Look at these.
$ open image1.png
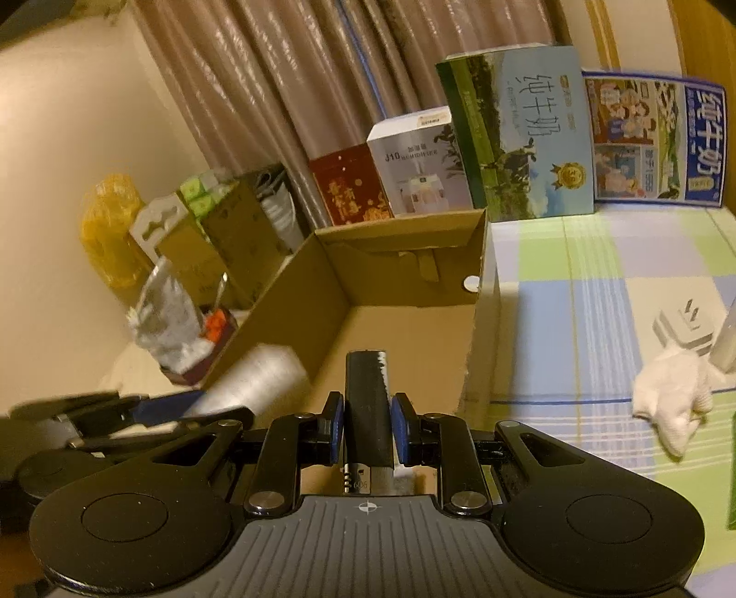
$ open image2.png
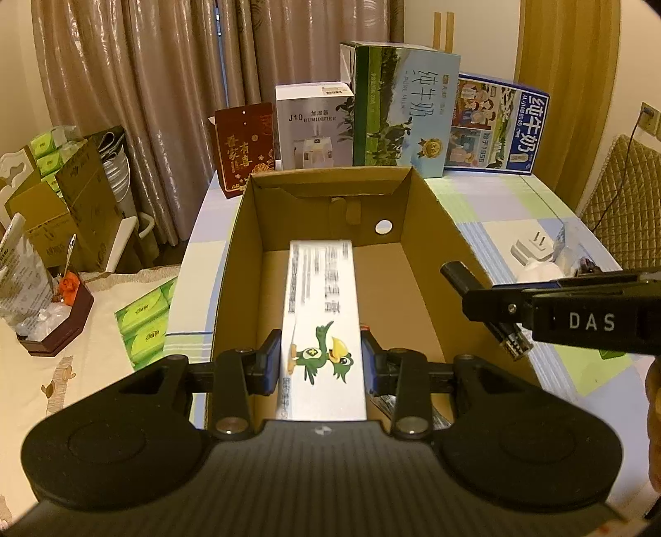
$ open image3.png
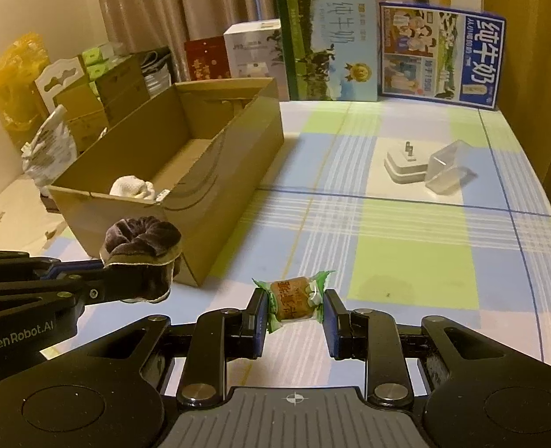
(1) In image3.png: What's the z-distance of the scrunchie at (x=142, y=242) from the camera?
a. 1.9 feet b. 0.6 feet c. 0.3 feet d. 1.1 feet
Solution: b.
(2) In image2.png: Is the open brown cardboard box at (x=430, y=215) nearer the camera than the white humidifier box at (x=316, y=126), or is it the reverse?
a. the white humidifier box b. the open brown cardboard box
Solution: b.
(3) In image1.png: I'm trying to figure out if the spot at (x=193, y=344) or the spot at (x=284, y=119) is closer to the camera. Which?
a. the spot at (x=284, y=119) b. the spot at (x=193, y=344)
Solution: b.
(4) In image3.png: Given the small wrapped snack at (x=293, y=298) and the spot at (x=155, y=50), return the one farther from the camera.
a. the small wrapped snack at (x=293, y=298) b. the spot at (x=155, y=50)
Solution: b.
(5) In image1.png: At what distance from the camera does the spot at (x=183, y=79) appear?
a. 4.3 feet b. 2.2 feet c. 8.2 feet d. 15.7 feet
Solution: a.
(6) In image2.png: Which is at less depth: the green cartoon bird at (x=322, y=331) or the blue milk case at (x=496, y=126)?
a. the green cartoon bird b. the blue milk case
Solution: a.
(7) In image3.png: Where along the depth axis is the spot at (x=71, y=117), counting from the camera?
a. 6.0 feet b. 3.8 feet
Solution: b.
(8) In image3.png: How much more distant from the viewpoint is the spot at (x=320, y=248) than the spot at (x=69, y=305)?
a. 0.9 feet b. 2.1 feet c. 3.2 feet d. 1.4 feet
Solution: a.
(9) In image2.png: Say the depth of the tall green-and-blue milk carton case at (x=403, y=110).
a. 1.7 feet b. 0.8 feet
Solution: a.
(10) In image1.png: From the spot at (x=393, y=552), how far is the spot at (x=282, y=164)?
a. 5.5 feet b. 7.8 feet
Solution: a.
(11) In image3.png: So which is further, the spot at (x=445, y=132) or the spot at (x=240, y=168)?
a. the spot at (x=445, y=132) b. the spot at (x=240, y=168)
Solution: a.
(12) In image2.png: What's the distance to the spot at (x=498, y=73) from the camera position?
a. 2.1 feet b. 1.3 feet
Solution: a.
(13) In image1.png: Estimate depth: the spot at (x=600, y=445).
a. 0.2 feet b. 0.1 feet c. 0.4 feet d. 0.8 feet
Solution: d.
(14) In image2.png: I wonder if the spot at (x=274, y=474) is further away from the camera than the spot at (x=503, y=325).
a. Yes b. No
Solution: b.
